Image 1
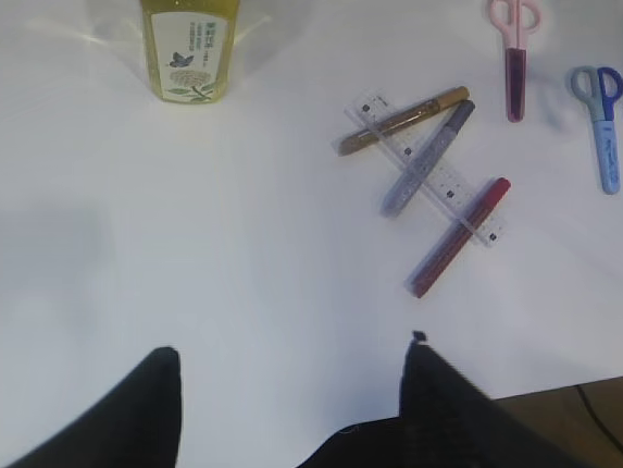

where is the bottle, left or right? Left.
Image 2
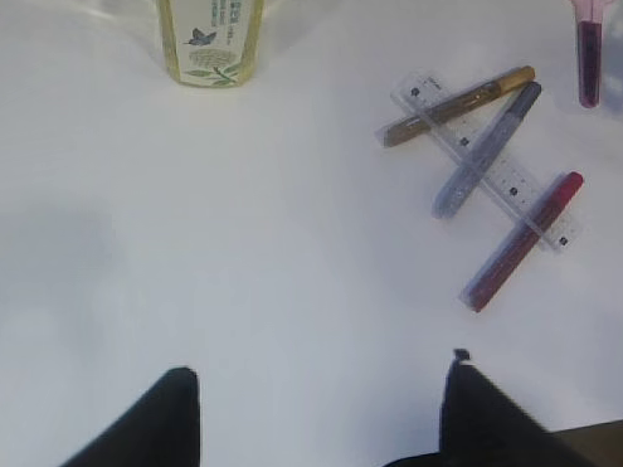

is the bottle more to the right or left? Left.
